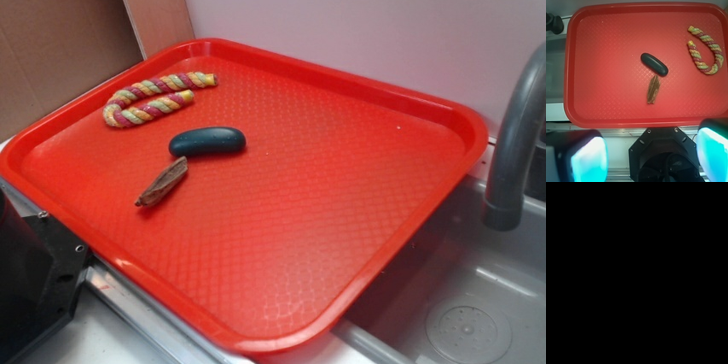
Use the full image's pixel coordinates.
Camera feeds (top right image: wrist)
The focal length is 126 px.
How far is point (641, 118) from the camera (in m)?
0.286
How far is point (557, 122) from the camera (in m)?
0.287
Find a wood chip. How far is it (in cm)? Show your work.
Location: (653, 88)
Edge pixels: (649, 103), (657, 75)
Apparent size = √((657 − 649)² + (103 − 75)²) = 29 px
Real size ≈ 6.8 cm
Depth = focal length × real size ÷ apparent size = 126 × 6.8 ÷ 29 = 29.5 cm
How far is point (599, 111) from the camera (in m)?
0.286
